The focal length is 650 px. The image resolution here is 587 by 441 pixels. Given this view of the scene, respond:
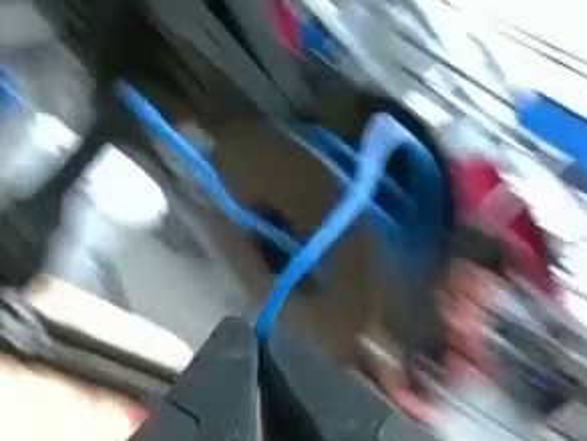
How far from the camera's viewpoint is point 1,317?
630 millimetres

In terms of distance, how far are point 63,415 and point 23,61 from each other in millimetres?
545

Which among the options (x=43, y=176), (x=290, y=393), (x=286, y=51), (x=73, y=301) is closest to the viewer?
(x=290, y=393)

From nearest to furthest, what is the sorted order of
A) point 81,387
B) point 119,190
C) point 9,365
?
point 9,365, point 81,387, point 119,190

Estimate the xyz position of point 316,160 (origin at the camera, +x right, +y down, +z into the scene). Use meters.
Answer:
(0.006, -0.017, 0.189)

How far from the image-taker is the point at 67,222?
0.602m

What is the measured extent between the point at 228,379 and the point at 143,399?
0.747 metres

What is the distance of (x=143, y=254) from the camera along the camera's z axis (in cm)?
330.4

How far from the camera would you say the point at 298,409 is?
77mm

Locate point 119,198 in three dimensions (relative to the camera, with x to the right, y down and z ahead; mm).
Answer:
(-499, -63, 1813)

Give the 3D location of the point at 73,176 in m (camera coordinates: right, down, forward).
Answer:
(-0.201, -0.041, 0.572)

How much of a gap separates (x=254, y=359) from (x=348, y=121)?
4.44 inches

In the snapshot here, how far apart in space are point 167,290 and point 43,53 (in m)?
3.067

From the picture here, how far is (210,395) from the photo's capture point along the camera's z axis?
0.075 m

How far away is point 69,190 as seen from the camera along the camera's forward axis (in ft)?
1.902

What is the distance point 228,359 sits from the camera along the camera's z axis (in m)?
0.087

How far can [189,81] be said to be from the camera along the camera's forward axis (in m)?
0.193

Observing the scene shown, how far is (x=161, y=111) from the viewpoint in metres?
0.208

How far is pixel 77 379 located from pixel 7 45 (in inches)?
23.75

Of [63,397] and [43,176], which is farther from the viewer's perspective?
[63,397]

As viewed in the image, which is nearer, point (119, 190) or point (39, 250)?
point (39, 250)

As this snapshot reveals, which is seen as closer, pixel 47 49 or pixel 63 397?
pixel 47 49

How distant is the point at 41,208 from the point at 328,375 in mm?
548
